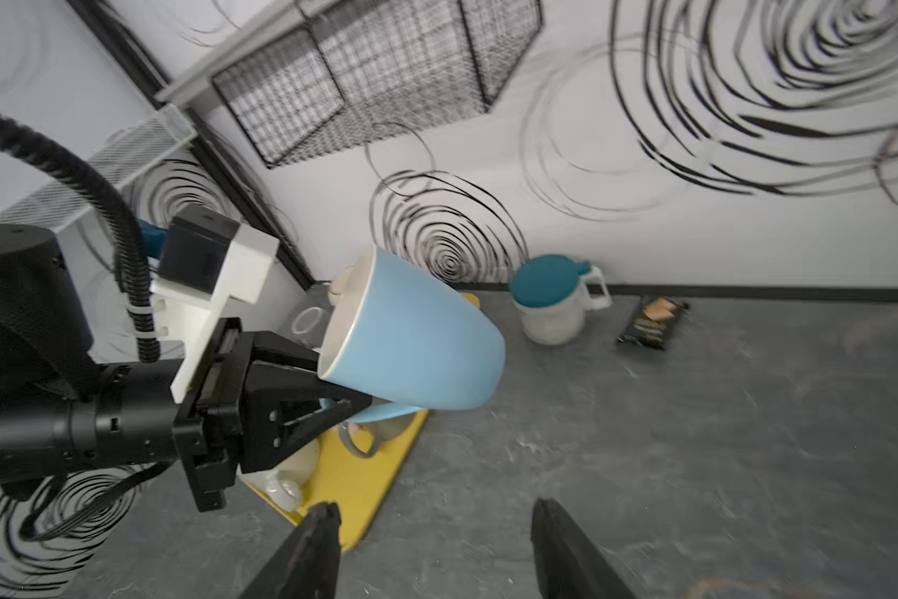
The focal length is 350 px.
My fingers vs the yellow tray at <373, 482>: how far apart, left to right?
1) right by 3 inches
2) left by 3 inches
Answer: 2
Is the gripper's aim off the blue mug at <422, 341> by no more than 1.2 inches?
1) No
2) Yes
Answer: 2
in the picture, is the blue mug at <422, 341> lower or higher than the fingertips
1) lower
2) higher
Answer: 2
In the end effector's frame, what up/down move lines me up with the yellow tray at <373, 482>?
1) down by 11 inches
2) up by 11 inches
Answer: 1
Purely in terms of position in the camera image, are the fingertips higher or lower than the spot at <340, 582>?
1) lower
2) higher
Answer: 2
